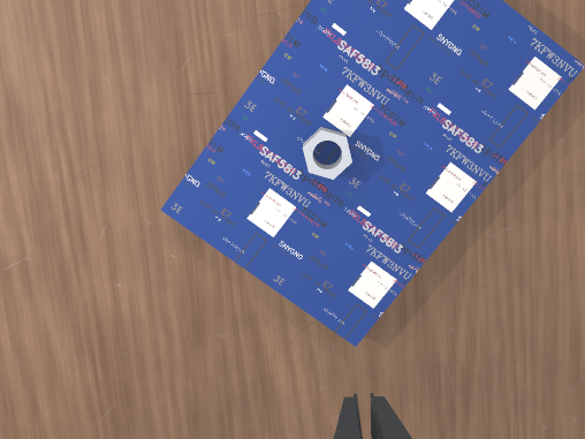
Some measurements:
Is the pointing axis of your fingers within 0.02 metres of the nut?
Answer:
Yes
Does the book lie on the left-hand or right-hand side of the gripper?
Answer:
right
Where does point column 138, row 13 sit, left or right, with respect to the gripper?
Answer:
left
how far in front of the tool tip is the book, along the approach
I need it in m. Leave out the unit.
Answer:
0.245
